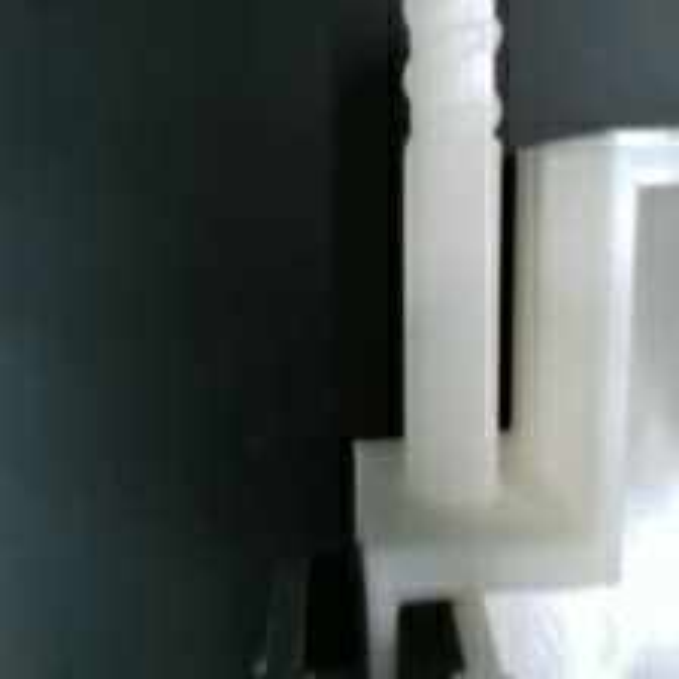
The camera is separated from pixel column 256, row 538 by 94 millimetres.
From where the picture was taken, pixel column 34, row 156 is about 86 millimetres away.
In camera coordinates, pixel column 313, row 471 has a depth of 94 millimetres.
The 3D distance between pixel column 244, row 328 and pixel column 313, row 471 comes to 21 millimetres.
